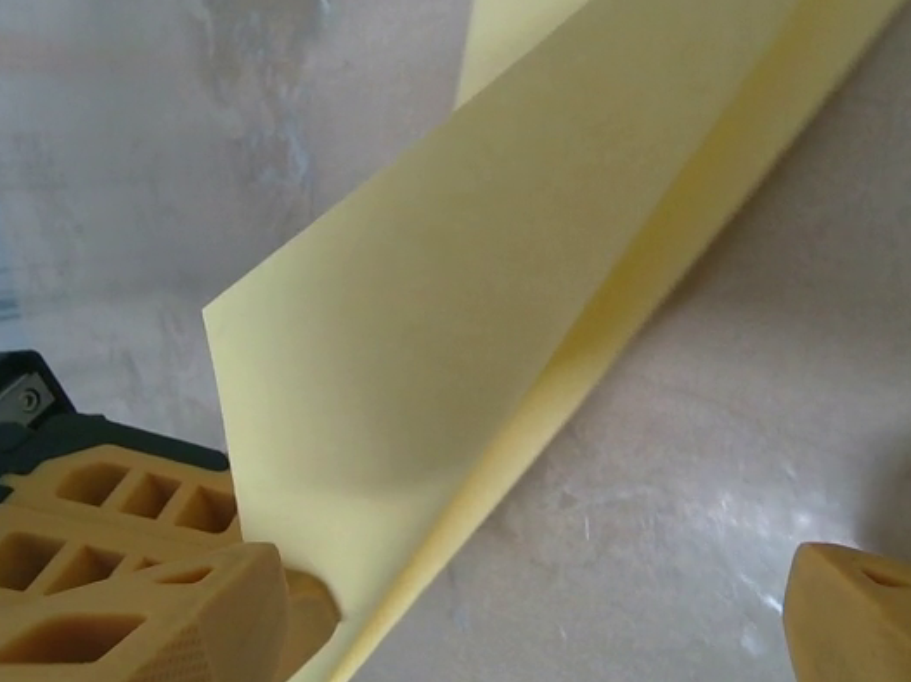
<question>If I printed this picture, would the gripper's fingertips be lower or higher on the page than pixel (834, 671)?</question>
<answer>Higher</answer>
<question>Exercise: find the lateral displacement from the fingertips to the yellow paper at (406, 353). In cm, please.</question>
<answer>1.9 centimetres left</answer>
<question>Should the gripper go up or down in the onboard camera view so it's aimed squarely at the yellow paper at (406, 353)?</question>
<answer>Up</answer>
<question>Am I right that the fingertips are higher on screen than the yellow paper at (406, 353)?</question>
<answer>No</answer>
